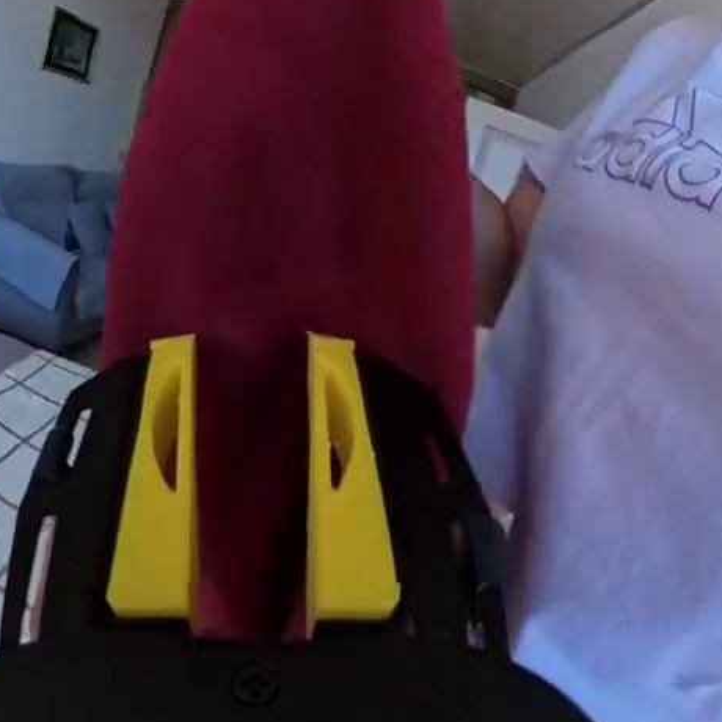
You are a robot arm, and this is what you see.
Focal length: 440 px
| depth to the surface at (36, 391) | 1.28 meters |
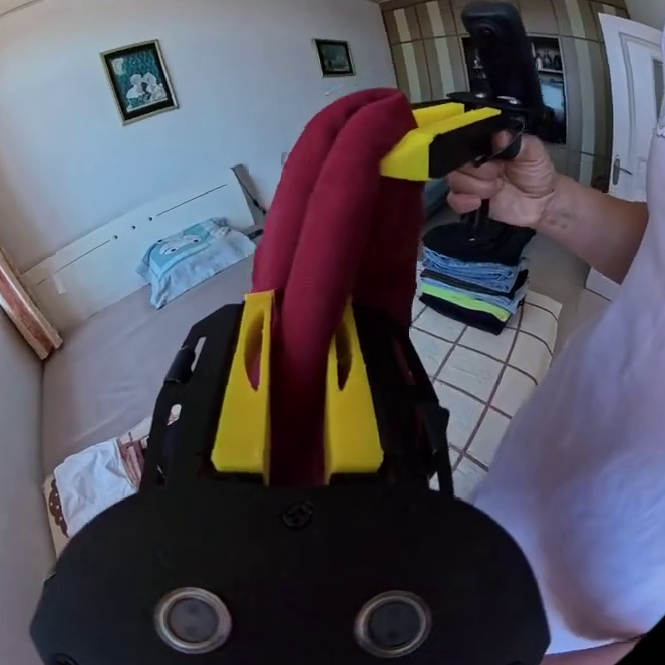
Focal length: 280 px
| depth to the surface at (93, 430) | 1.09 meters |
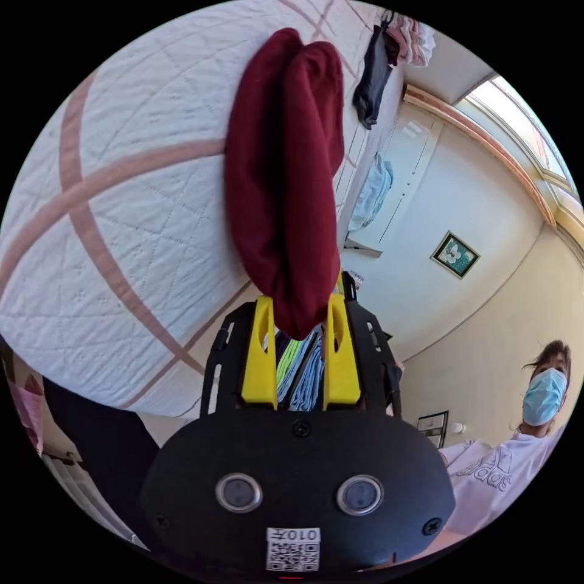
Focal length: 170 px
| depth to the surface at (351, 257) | 3.02 meters |
